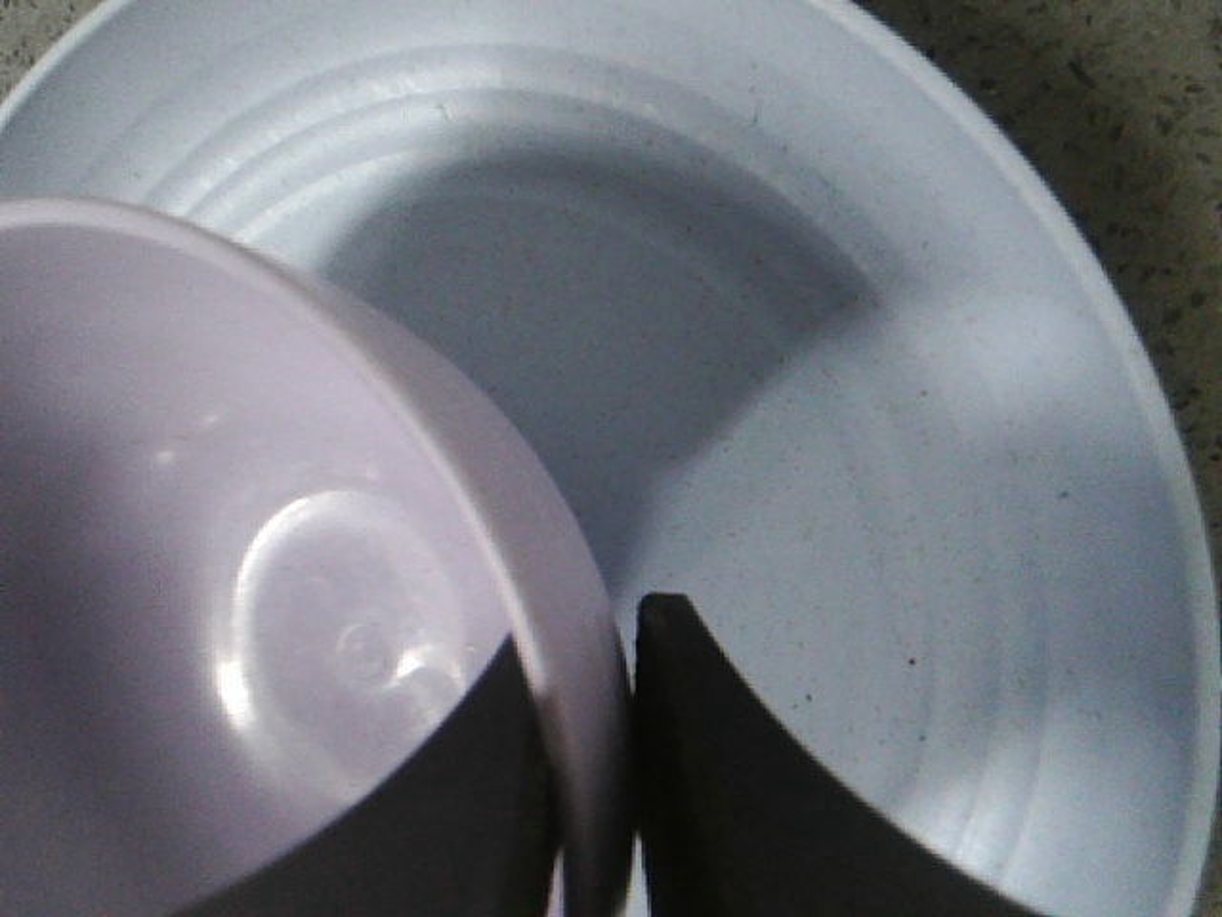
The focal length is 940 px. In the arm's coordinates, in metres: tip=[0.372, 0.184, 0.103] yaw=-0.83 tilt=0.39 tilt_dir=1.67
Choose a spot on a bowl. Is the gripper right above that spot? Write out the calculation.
Bowl: pixel (277, 533)
Going straight down, the gripper lands at: (678, 584)
Offset right in the image ≈ -0.068 m
Offset up in the image ≈ 0.004 m
Image right, in the arm's axes = (cos(yaw), sin(yaw)) = (cos(-0.83), sin(-0.83)) = (0.675, -0.738)
Image up, in the arm's axes = (-sin(yaw), cos(yaw)) = (0.738, 0.675)
Move = offset right * image right + offset up * image up = -0.068 * (0.675, -0.738) + 0.004 * (0.738, 0.675) = (-0.043, 0.053) m
New position = tip + move = (0.372, 0.184) + (-0.043, 0.053) = (0.329, 0.237) m
Distance to move = sqrt((-0.043)^2 + 0.053^2) = 0.068 m
Lined up (within 0.02 m)? 0.068 >= 0.02, so no
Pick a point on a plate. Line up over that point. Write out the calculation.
Plate: pixel (821, 367)
Going straight down, the gripper lands at: (678, 584)
Offset right in the image ≈ 0.021 m
Offset up in the image ≈ 0.036 m
Image right, in the arm's axes = (cos(yaw), sin(yaw)) = (cos(-0.83), sin(-0.83)) = (0.675, -0.738)
Image up, in the arm's axes = (-sin(yaw), cos(yaw)) = (0.738, 0.675)
Move = offset right * image right + offset up * image up = 0.021 * (0.675, -0.738) + 0.036 * (0.738, 0.675) = (0.041, 0.009) m
New position = tip + move = (0.372, 0.184) + (0.041, 0.009) = (0.413, 0.193) m
Distance to move = sqrt(0.041^2 + 0.009^2) = 0.042 m
Lined up to begin with (within 0.02 m)? 0.042 >= 0.02, so no
